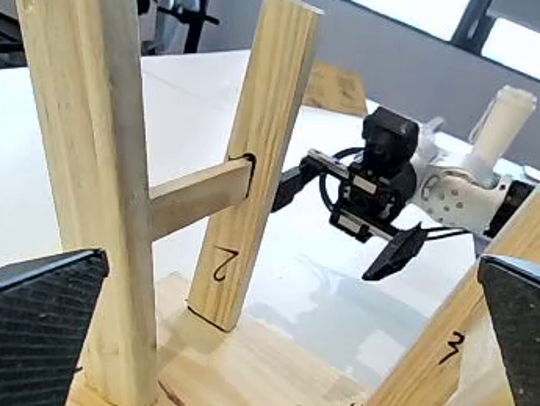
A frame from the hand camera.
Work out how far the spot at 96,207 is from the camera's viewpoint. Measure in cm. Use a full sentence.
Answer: In this image, the depth of the spot at 96,207 is roughly 20.2cm.
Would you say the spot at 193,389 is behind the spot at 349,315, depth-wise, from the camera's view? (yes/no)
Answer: no
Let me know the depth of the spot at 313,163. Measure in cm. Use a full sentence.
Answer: As far as I can tell, the spot at 313,163 is 37.8cm from the camera.
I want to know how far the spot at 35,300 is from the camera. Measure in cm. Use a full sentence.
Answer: Looking through the camera, the spot at 35,300 is about 7.7cm away.
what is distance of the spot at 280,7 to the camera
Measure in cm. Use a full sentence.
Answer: The camera is separated from the spot at 280,7 by 24.5cm.
